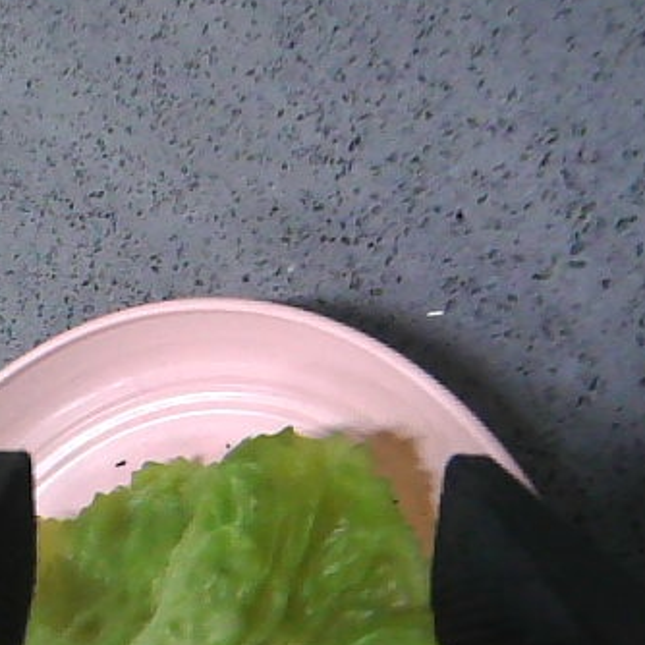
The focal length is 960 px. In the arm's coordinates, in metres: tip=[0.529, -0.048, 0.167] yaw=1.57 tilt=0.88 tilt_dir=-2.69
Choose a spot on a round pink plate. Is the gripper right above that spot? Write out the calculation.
Round pink plate: pixel (161, 381)
Spot straight below the gripper: (457, 599)
Offset right in the picture ≈ -0.069 m
Offset up in the picture ≈ 0.054 m
Picture right, in the arm's axes = (cos(yaw), sin(yaw)) = (cos(1.57), sin(1.57)) = (0.001, 1.000)
Picture up, in the arm's axes = (-sin(yaw), cos(yaw)) = (-1.000, 0.001)
Move = offset right × picture right + offset up × picture up = -0.069 × (0.001, 1.000) + 0.054 × (-1.000, 0.001) = (-0.054, -0.069) m
Target = tip + move = (0.529, -0.048) + (-0.054, -0.069) = (0.475, -0.117) m
Distance to move = √((-0.054)² + (-0.069)²) = 0.088 m
Lined up (within 0.02 m)? 0.088 ≥ 0.02, so no
